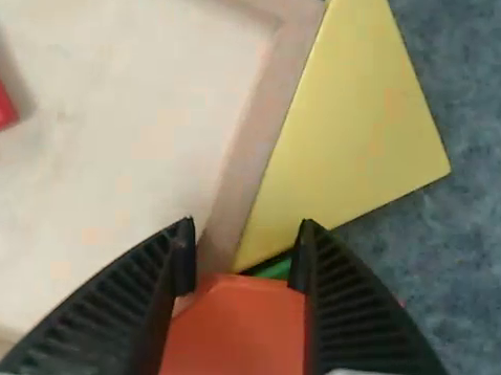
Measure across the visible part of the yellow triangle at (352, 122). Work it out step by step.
Physical span ≈ 4.7 cm
Opposite edges: (292, 101), (445, 155)
Span in pixels = √((445 - 292)² + (155 - 101)²) = 162 px
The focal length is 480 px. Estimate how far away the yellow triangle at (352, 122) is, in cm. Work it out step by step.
Distance = focal length × physical span / span in pixels = 480 × 4.7 / 162 = 13.9 cm
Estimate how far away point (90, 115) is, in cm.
12.9
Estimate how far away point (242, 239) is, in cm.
13.3
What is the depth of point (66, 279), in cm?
13.2
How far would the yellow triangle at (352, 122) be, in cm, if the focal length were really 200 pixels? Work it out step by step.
Distance = focal length × physical span / span in pixels = 200 × 4.7 / 162 = 5.8 cm
